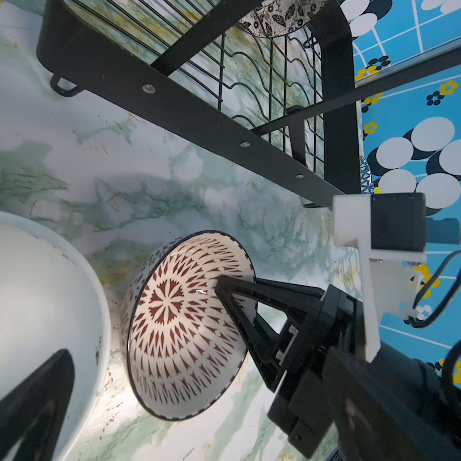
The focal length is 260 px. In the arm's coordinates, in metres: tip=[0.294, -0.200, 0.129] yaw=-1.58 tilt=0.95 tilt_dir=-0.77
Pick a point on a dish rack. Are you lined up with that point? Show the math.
Dish rack: pixel (191, 116)
Where the gripper would land if lowered vertically: (115, 331)
Offset right in the image ≈ 0.049 m
Offset up in the image ≈ 0.131 m
Image right, in the arm's axes = (cos(yaw), sin(yaw)) = (cos(-1.58), sin(-1.58)) = (-0.009, -1.000)
Image up, in the arm's axes = (-sin(yaw), cos(yaw)) = (1.000, -0.009)
Move = offset right × image right + offset up × image up = 0.049 × (-0.009, -1.000) + 0.131 × (1.000, -0.009) = (0.131, -0.050) m
Target = tip + move = (0.294, -0.200) + (0.131, -0.050) = (0.425, -0.250) m
Distance to move = √(0.131² + (-0.050)²) = 0.140 m
Lined up (within 0.02 m)? 0.140 ≥ 0.02, so no
